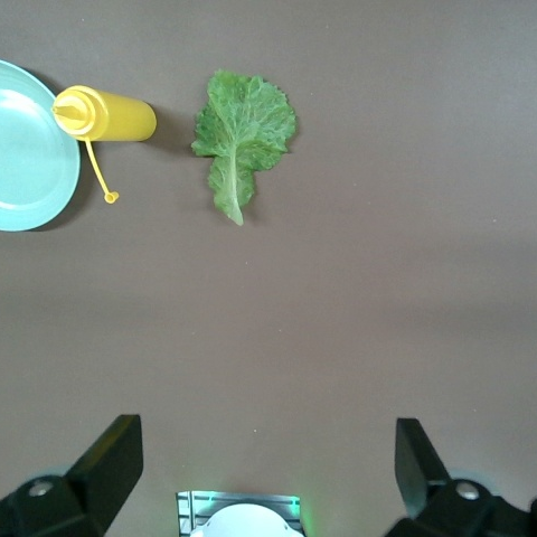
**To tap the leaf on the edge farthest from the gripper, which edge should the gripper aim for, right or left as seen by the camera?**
left

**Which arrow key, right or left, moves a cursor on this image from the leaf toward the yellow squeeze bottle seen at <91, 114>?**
left

